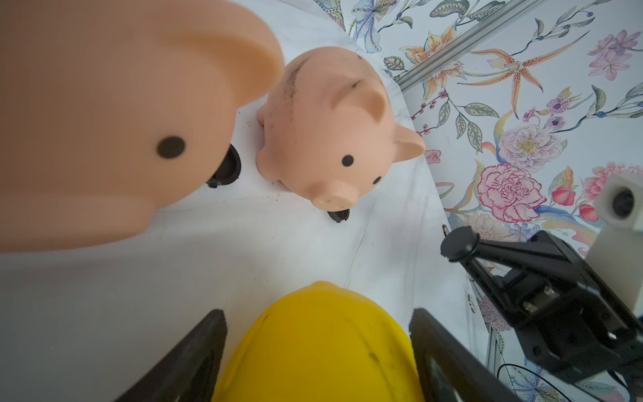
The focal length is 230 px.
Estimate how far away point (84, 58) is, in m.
0.04
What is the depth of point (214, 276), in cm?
13.5
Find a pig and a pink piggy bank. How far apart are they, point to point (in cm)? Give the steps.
Pig: pixel (130, 80), depth ~ 5.0 cm
Pink piggy bank: pixel (336, 138), depth ~ 13.6 cm
Difference across the image ~ 5.3 cm
Depth difference = 13.6 - 5.0 = 8.6 cm
Total distance = sqrt(difference across the image**2 + depth difference**2) = sqrt(5.3**2 + 8.6**2) = 10.1 cm
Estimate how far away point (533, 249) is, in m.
0.18
